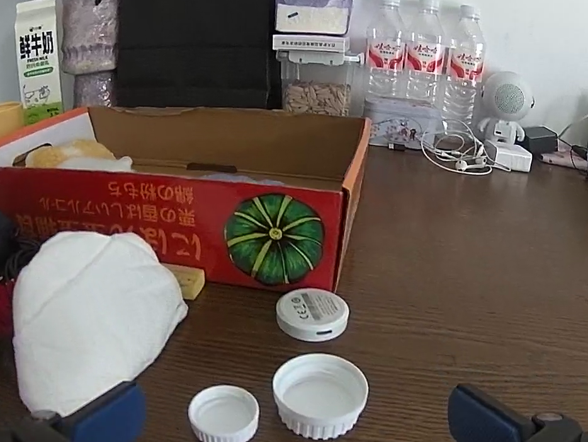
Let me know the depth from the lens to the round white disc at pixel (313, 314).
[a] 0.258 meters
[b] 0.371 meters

[a] 0.258 meters

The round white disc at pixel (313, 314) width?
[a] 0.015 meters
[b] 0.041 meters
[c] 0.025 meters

[b] 0.041 meters

